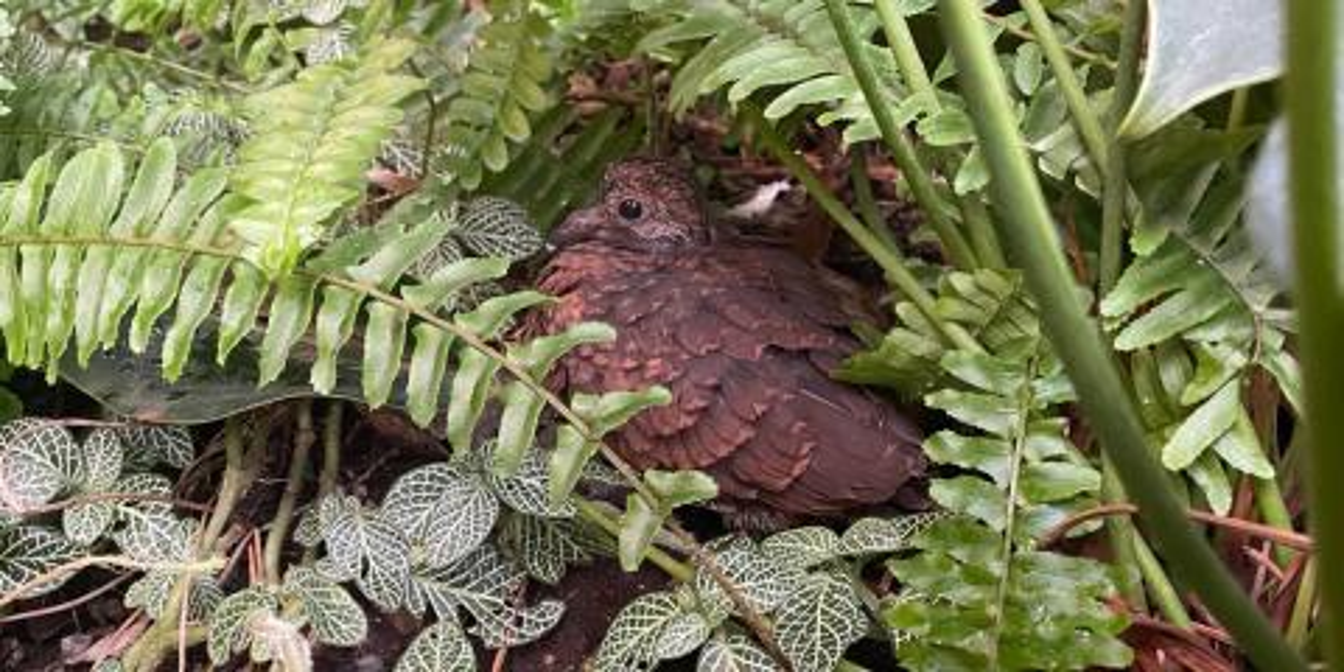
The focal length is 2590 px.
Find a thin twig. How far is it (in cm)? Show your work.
Position in the image: (1194, 513)
Edges: (1051, 527), (1311, 541)
Size in the image = sqrt((1311 - 1051)^2 + (541 - 527)^2) = 260 px
Physical size ≈ 7.4 cm
Distance from the camera = focal length * physical size / size in the image = 2590 * 7.4 / 260 = 73.7 cm
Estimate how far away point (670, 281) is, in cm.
85.8
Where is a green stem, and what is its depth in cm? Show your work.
Position in the image: (863, 236)
Edges: (757, 124), (973, 351)
Size in the image = sqrt((973 - 757)^2 + (351 - 124)^2) = 313 px
Physical size ≈ 10.0 cm
Distance from the camera = focal length * physical size / size in the image = 2590 * 10.0 / 313 = 82.7 cm
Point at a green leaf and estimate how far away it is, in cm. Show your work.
Position in the image: (315, 149)
Edges: (245, 253), (387, 40)
Size in the image = sqrt((387 - 245)^2 + (253 - 40)^2) = 256 px
Physical size ≈ 7.7 cm
Distance from the camera = focal length * physical size / size in the image = 2590 * 7.7 / 256 = 77.9 cm
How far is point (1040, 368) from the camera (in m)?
0.763
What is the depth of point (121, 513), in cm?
84.3
